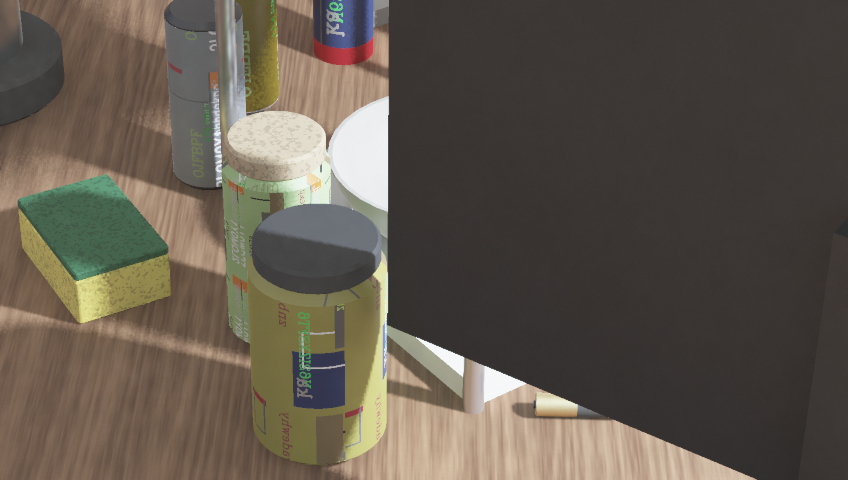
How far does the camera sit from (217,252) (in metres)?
1.47

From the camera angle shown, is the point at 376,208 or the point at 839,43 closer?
the point at 839,43

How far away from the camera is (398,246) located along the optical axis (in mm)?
1205

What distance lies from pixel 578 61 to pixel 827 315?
17.5 cm

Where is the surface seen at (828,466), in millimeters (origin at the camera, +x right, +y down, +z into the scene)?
(198, 111, 1065)

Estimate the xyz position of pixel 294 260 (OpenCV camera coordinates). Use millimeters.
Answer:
(-73, 11, 1217)

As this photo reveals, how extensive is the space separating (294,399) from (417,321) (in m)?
0.09

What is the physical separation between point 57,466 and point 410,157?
299mm

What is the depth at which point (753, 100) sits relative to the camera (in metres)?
1.02

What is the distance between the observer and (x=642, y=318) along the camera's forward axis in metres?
1.13

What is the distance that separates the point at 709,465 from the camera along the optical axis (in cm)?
129.3

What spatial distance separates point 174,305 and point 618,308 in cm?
39.0

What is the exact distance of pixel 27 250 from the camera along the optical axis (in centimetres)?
145.8

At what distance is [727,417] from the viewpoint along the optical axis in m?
1.12

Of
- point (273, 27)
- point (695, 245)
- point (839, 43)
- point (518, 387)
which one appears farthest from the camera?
point (273, 27)

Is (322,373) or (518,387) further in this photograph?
(518,387)

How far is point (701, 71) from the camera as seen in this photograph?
1.03m
